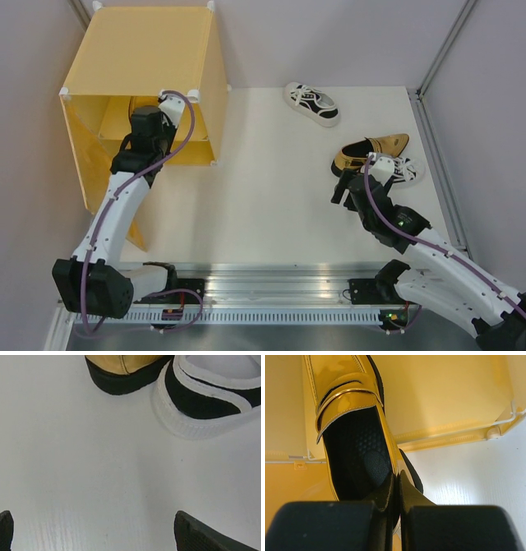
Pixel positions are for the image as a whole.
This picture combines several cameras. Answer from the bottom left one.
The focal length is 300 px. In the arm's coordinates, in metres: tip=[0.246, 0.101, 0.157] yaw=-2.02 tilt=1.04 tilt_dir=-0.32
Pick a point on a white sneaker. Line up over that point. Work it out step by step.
White sneaker: at (252, 366)
Where the gripper would land: (127, 521)
Error right in the image ≈ 0.114 m
Error up in the image ≈ 0.126 m
Image right, in the arm's axes = (cos(yaw), sin(yaw)) = (cos(-2.02), sin(-2.02)) = (-0.434, -0.901)
Image up, in the arm's axes = (-sin(yaw), cos(yaw)) = (0.901, -0.434)
Move = error right · image right + error up · image up = 0.114 · (-0.434, -0.901) + 0.126 · (0.901, -0.434) = (0.064, -0.157) m
Goal = tip + move = (0.246, 0.101) + (0.064, -0.157) = (0.310, -0.056) m
Length of the move = √(0.064² + (-0.157)²) = 0.170 m
Lined up before the move (within 0.02 m)? 0.170 ≥ 0.02, so no
